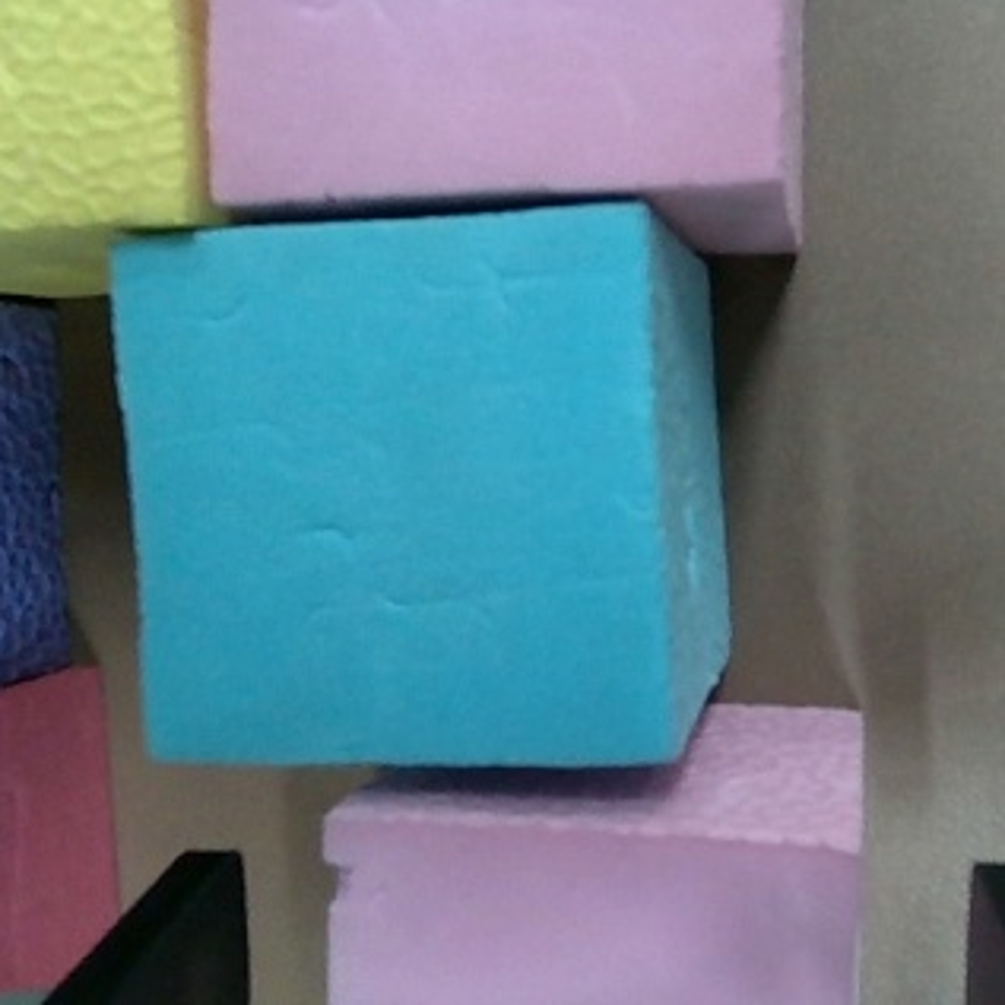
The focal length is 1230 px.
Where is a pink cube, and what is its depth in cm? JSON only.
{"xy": [597, 962], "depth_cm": 13.1}
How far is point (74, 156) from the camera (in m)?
0.130
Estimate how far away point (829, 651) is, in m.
0.184
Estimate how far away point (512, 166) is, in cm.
12.6
